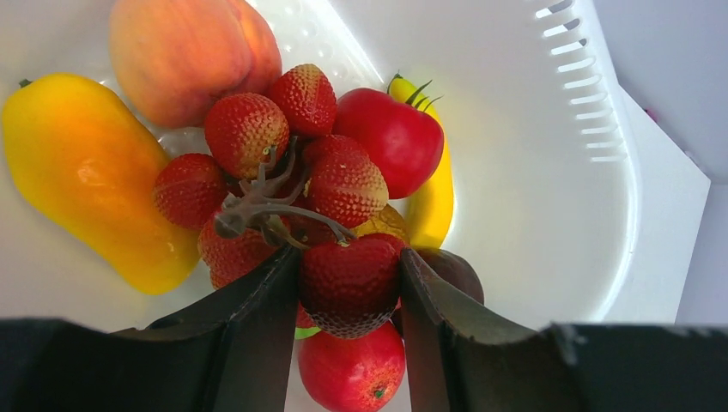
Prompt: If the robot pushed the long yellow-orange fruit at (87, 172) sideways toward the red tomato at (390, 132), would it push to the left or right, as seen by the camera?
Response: right

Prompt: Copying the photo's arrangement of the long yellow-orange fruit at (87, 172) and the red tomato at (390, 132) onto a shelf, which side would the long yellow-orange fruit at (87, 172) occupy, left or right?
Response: left

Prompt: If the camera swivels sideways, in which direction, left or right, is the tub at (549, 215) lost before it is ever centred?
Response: left

